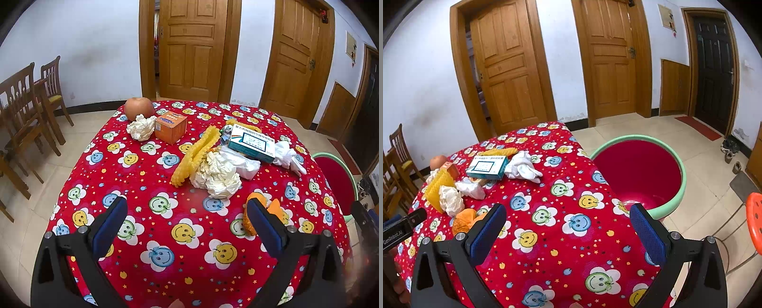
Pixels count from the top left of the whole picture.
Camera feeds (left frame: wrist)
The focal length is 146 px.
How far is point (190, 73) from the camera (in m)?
1.534
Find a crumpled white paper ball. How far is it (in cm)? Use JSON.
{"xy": [219, 176], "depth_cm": 18.2}
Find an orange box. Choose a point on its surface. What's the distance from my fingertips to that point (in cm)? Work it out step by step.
Where the fingertips would meet: pixel (187, 194), depth ≈ 13.1 cm
Orange box: pixel (171, 127), depth ≈ 25.1 cm
Forward = object depth - fingertip depth = 25.1 - 13.1 = 12.0 cm
Right of the fingertips ≈ -2.9 cm
Down from the fingertips ≈ -8.7 cm
Total distance = √(forward² + right² + down²) = √(12.0² + (-2.9)² + (-8.7)²) = 15.1 cm
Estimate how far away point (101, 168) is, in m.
0.224
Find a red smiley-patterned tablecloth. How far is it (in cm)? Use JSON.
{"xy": [165, 180], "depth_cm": 21.9}
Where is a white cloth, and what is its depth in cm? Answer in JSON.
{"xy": [288, 154], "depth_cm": 22.4}
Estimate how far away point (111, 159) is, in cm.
24.2
